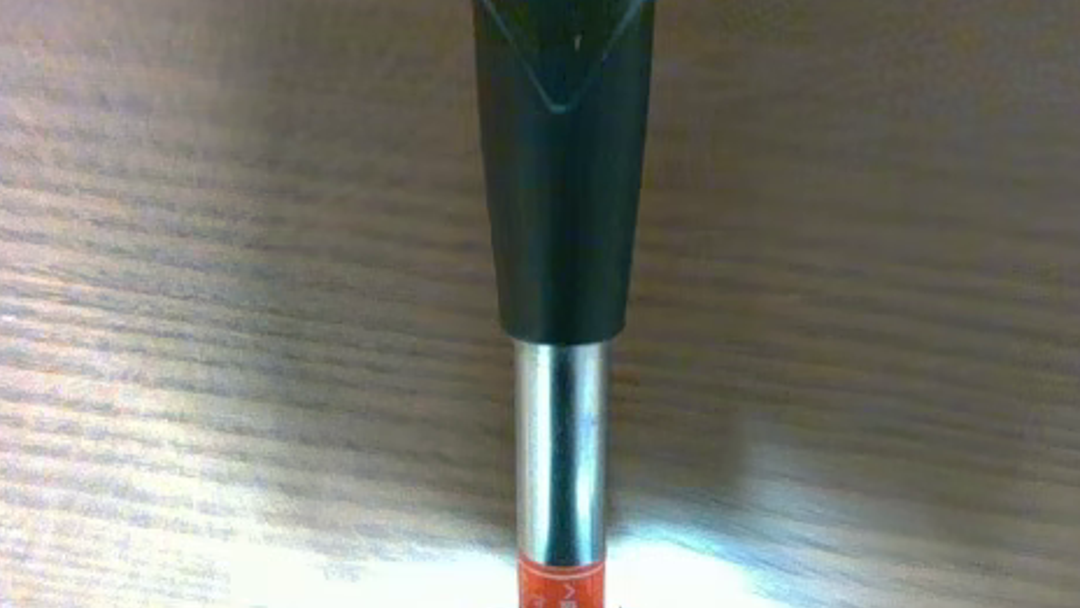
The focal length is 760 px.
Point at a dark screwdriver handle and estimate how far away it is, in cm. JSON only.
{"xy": [562, 15], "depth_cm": 6.8}
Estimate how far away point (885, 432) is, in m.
0.108
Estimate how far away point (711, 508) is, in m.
0.112
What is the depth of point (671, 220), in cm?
10.1
